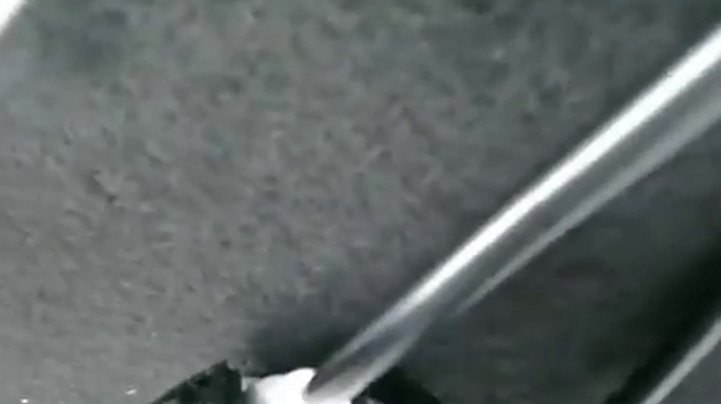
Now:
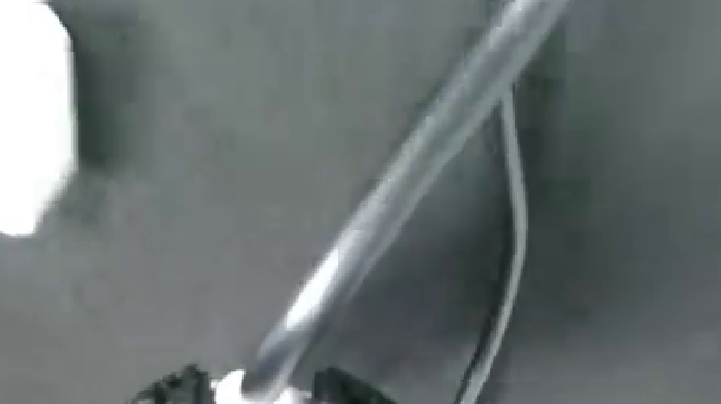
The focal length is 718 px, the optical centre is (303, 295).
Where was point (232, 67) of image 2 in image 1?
out of view
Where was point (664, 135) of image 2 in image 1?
out of view
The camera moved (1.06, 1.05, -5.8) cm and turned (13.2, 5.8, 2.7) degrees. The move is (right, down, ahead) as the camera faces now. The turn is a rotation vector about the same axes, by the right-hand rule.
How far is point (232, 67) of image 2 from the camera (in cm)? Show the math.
In image 1: out of view, so can't triangulate
Depth by eye ≈ 11.0 cm
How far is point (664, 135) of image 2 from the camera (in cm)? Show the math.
In image 1: out of view, so can't triangulate
Depth by eye ≈ 10.6 cm
